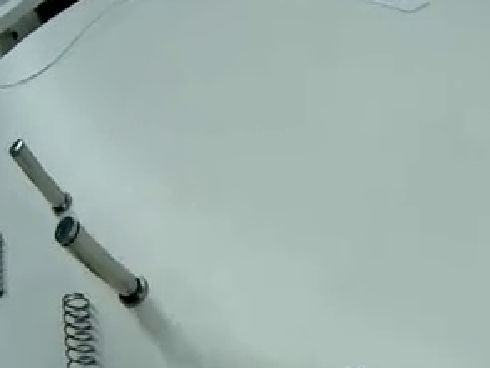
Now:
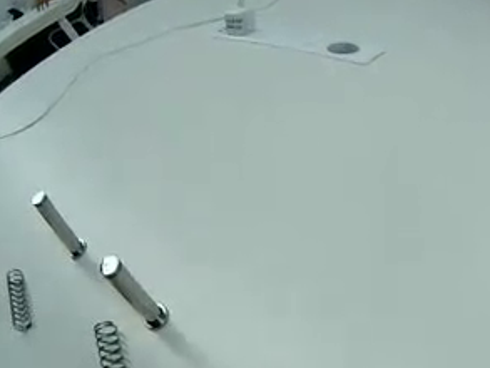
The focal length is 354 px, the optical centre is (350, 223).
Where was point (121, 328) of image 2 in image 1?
[93, 302]
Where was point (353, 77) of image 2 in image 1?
[394, 28]
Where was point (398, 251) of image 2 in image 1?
[439, 229]
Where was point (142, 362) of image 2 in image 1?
[114, 343]
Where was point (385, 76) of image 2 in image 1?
[432, 25]
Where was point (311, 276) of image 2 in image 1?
[327, 252]
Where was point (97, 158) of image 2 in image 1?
[100, 102]
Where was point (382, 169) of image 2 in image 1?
[424, 126]
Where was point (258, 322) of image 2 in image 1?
[254, 305]
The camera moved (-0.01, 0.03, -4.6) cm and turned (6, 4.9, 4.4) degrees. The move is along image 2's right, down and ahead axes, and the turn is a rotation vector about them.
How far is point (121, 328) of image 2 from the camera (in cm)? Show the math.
Same point in image 1: (93, 302)
Lens distortion: too large to triangulate
Estimated depth ≈ 17.3 cm
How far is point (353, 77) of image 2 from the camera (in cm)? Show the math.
Same point in image 1: (394, 28)
Lens distortion: too large to triangulate
Estimated depth ≈ 35.8 cm
